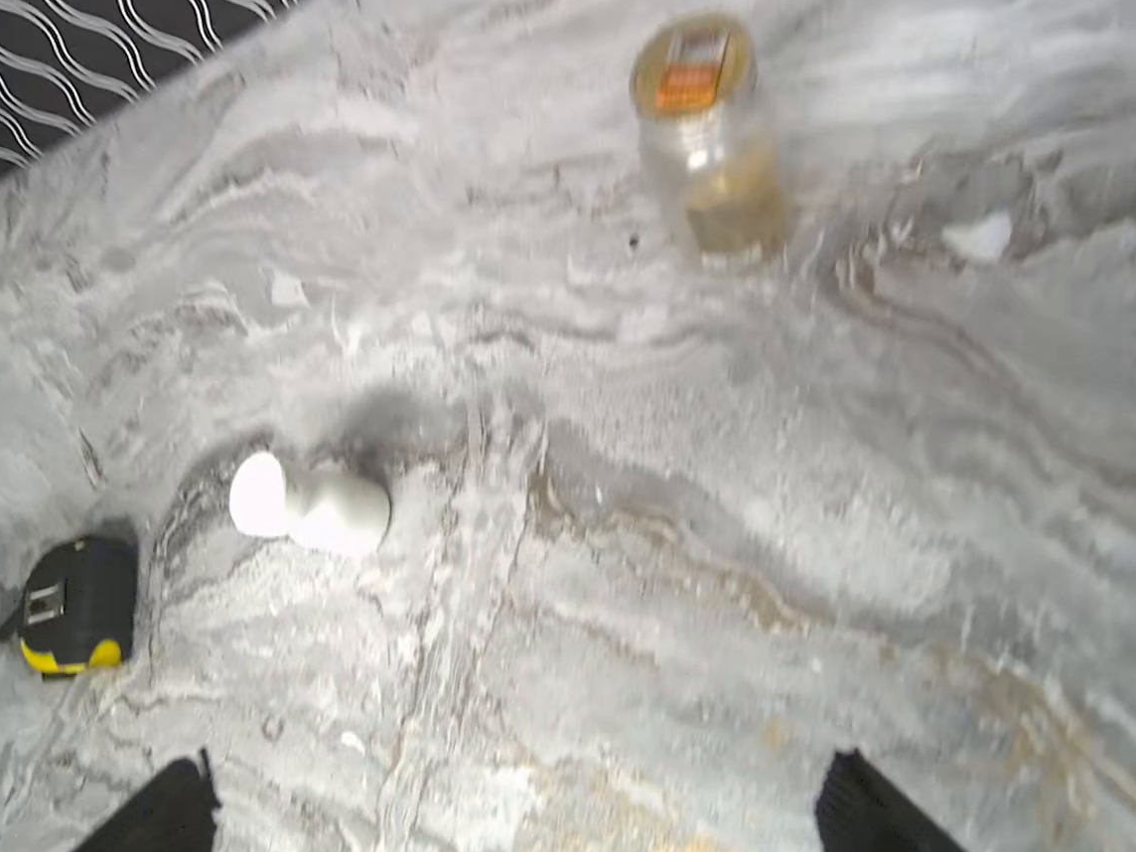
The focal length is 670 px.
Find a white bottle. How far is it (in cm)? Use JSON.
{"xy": [328, 509], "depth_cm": 29.5}
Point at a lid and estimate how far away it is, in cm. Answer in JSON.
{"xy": [699, 58], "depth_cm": 21.1}
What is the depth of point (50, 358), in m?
0.52
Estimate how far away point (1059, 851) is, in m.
0.20
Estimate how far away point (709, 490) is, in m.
0.27
